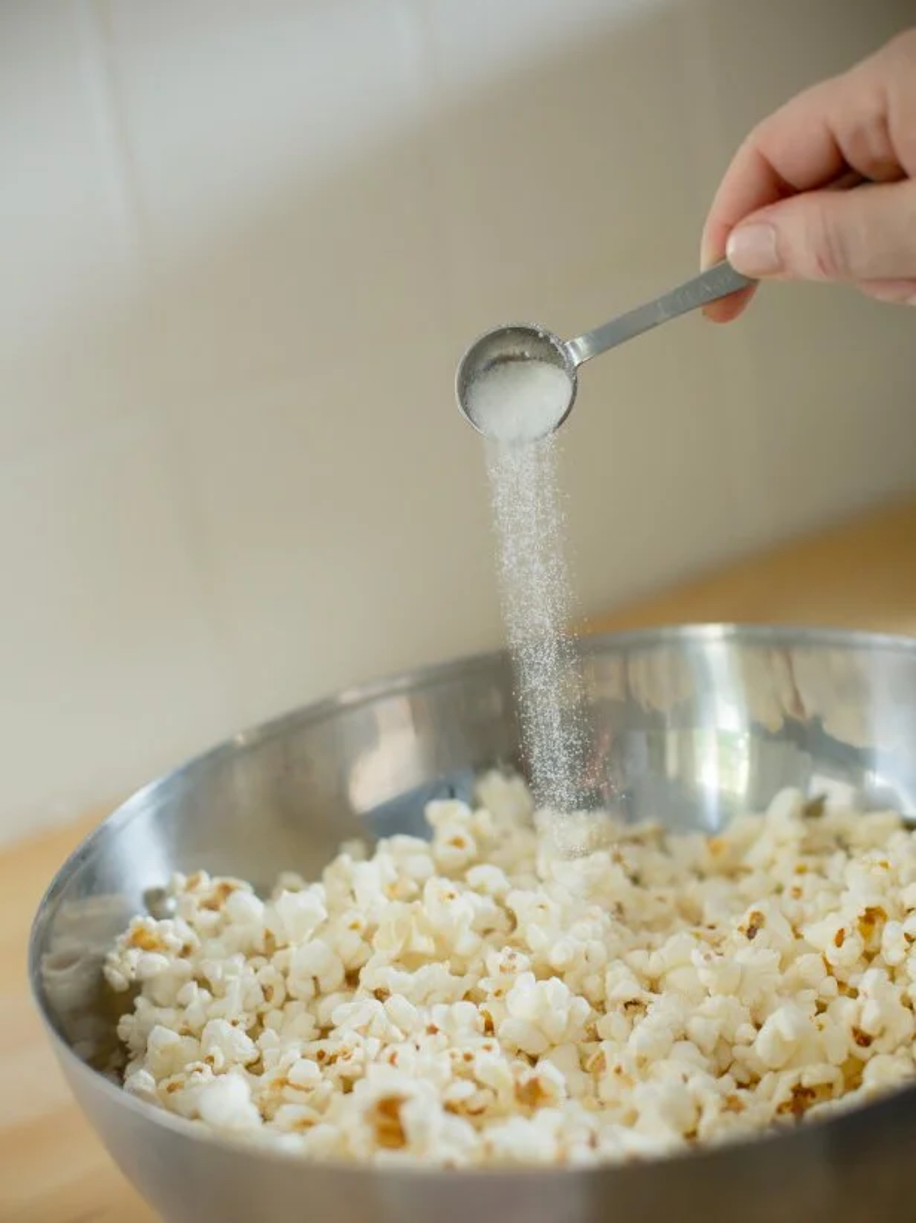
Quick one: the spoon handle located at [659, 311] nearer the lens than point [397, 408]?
Yes.
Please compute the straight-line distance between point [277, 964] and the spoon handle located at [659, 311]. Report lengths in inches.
Approximately 6.9 in.
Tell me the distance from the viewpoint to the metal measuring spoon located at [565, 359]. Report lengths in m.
Its depth is about 0.550 m.
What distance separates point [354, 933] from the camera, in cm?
Roughly 53.3 cm.
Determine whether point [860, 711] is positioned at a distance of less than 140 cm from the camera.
Yes.
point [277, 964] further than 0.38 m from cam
Yes.
